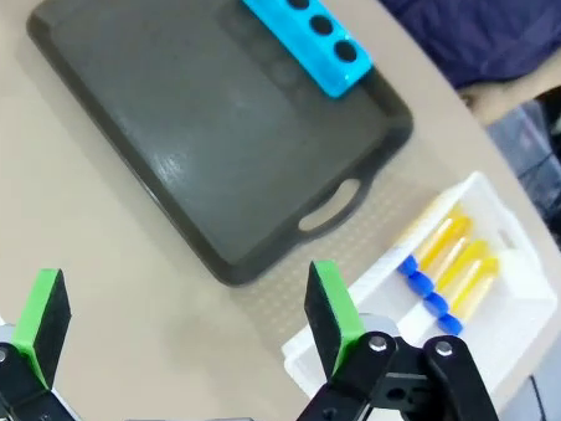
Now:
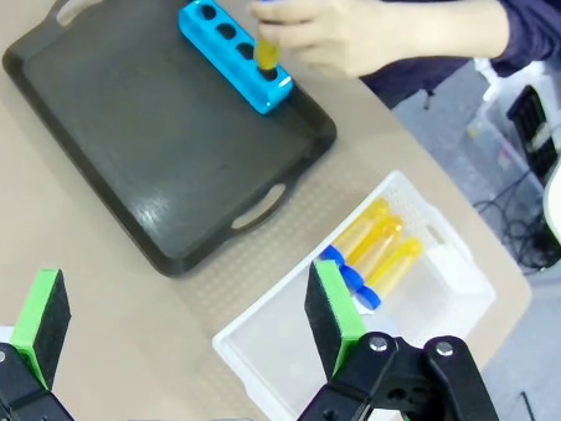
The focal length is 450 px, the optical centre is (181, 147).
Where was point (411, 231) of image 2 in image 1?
[480, 233]
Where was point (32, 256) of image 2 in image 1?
[67, 259]
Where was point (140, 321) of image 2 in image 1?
[194, 332]
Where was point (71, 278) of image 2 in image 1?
[113, 285]
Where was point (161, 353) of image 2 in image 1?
[217, 367]
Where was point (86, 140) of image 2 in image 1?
[129, 123]
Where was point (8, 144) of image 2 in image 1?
[34, 125]
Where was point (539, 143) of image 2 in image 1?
out of view
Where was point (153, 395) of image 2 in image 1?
[206, 412]
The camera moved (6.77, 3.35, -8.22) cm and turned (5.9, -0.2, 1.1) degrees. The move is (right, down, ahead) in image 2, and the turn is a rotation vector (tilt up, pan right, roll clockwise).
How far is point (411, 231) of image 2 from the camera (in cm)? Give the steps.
Same point in image 1: (480, 233)
Lens distortion: too large to triangulate
Depth by eye ≈ 51.3 cm
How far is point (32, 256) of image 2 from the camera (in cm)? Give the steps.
Same point in image 1: (67, 259)
Lens distortion: too large to triangulate
Depth by eye ≈ 53.2 cm
